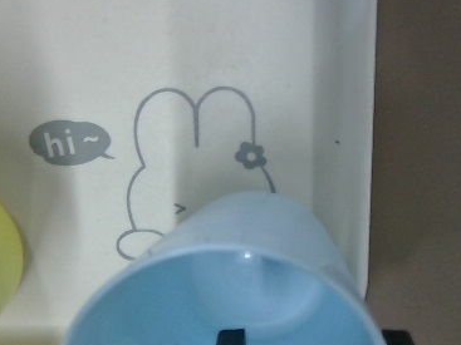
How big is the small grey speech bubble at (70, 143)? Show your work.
True size ≈ 2.8 cm
Edge pixels: (29, 143), (109, 143)
Apparent size = 109 - 29 = 80 px
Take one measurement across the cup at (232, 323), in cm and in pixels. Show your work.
True size ≈ 7.1 cm
Edge pixels: (73, 323), (373, 323)
Apparent size = 373 - 73 = 300 px
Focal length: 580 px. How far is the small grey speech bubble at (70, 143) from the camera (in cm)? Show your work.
Depth = focal length * true size / apparent size = 580 * 2.8 / 80 = 20.3 cm
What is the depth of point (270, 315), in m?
0.205
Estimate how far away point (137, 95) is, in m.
0.199
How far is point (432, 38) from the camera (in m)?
0.194
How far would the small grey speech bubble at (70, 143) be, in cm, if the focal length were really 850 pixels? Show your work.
Depth = focal length * true size / apparent size = 850 * 2.8 / 80 = 29.8 cm
